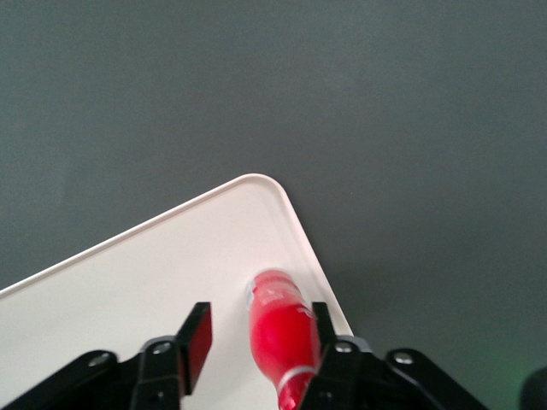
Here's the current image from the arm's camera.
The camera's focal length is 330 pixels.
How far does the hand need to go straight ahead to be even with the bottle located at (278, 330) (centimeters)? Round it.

Around 3 centimeters.

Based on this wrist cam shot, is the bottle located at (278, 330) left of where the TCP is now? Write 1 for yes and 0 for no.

0

